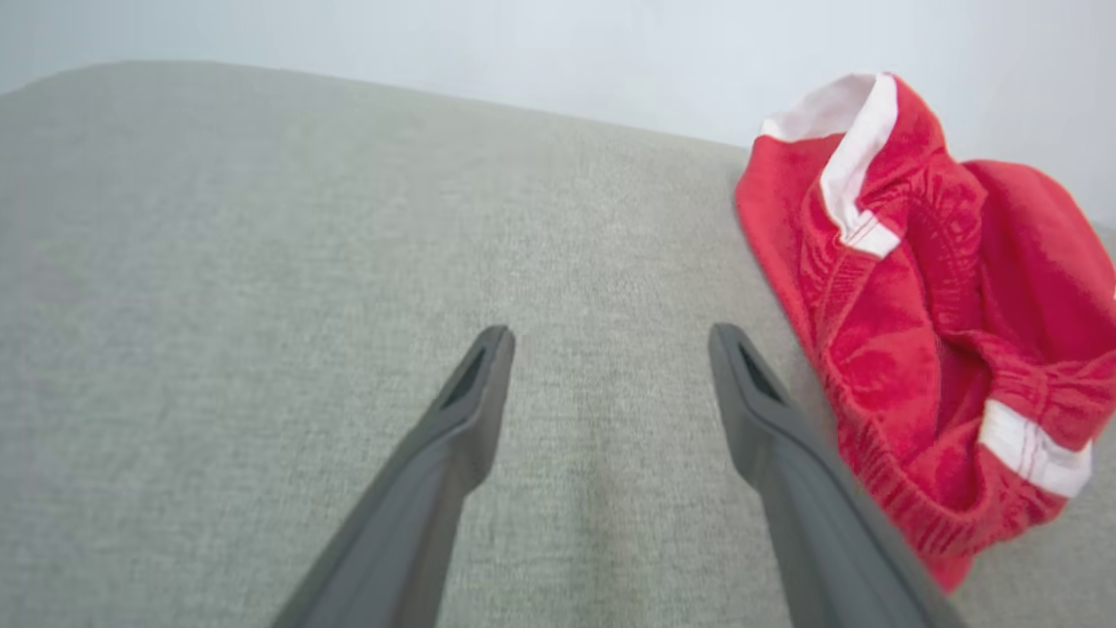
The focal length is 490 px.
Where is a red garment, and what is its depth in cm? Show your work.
Pixel: (938, 265)
Opposite edges: (752, 152), (1090, 470)
Apparent size = √((1090 − 752)² + (470 − 152)²) = 464 px
Physical size ≈ 20.0 cm
Depth = focal length × physical size / apparent size = 490 × 20.0 / 464 = 21.1 cm
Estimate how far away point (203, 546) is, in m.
0.116
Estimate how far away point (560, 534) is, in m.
0.136
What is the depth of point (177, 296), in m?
0.166
